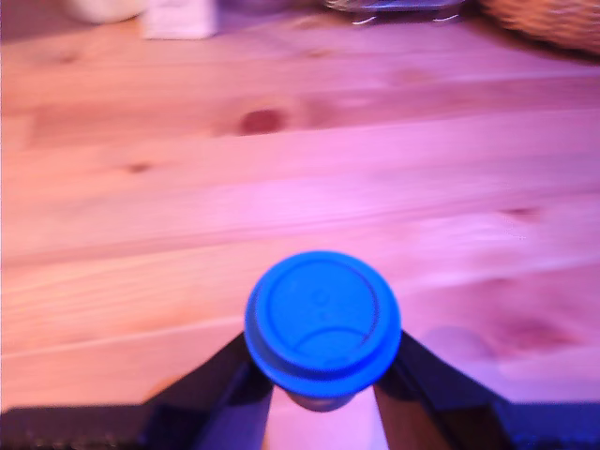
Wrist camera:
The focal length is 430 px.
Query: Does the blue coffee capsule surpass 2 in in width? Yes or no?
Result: no
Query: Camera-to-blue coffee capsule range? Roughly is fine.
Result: about 3 in
